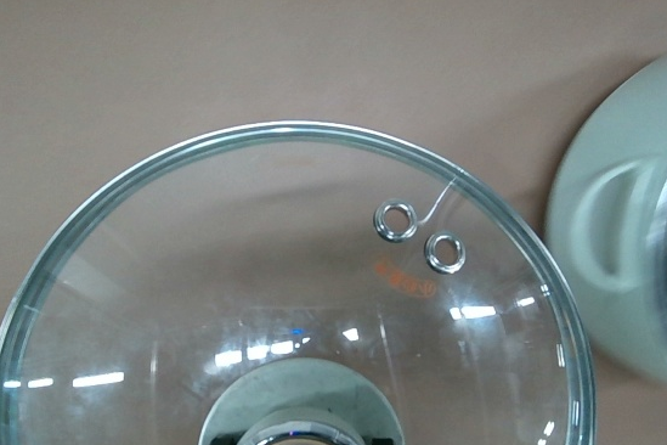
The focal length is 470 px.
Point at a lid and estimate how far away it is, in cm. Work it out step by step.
Location: (256, 246)
Opposite edges: (1, 327), (580, 327)
Apparent size = 580 - 1 = 579 px
Physical size ≈ 23.2 cm
Distance from the camera = focal length · physical size / apparent size = 470 · 23.2 / 579 = 18.8 cm
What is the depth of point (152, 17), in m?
0.336
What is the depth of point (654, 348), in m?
0.279
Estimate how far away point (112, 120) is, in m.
0.349
